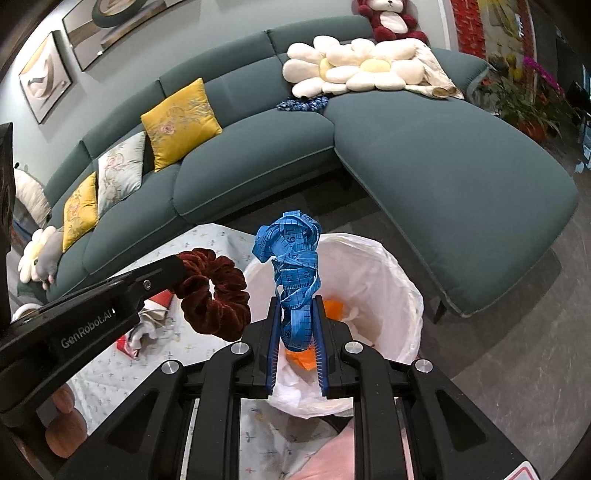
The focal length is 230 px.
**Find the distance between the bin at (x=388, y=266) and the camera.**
In camera coordinates, the bin at (x=388, y=266) has a depth of 295 mm.

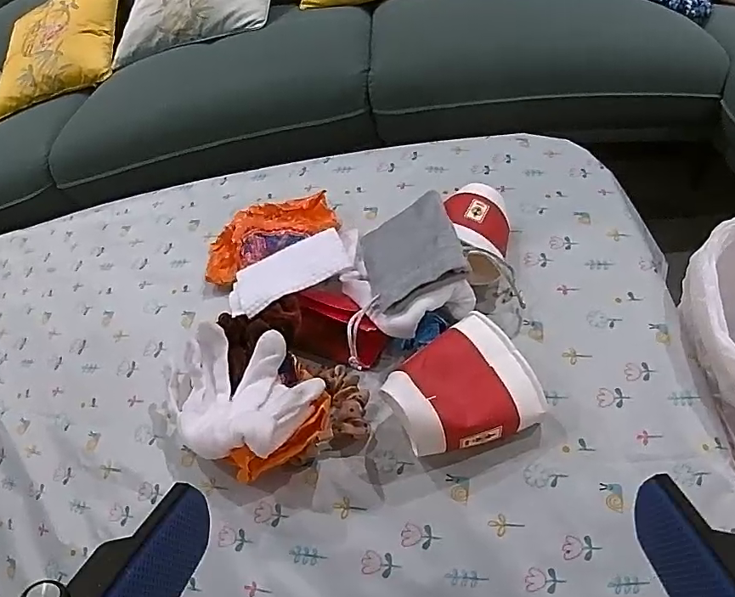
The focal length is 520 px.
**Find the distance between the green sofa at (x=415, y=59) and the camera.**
In camera coordinates, the green sofa at (x=415, y=59) has a depth of 860 mm.

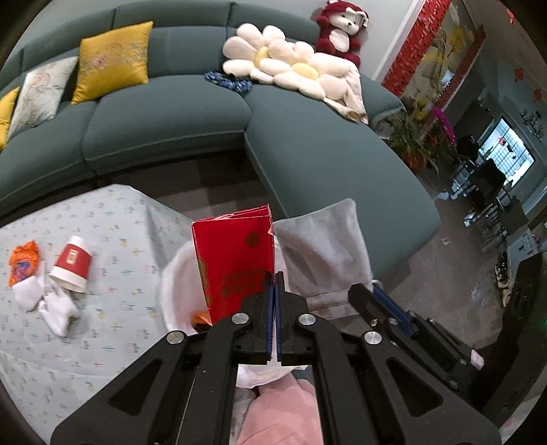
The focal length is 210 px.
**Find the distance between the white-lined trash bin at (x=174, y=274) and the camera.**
In camera coordinates, the white-lined trash bin at (x=174, y=274) has a depth of 277 mm.

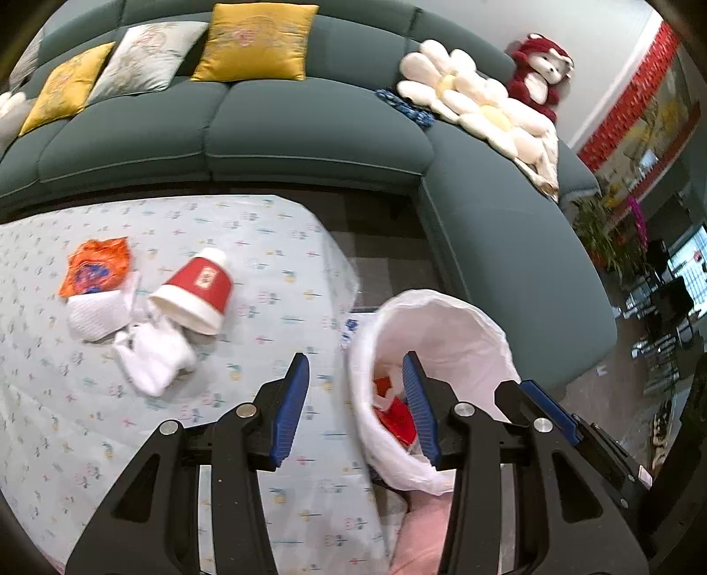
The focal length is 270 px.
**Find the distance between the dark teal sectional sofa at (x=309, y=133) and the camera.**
In camera coordinates, the dark teal sectional sofa at (x=309, y=133) has a depth of 661 mm.

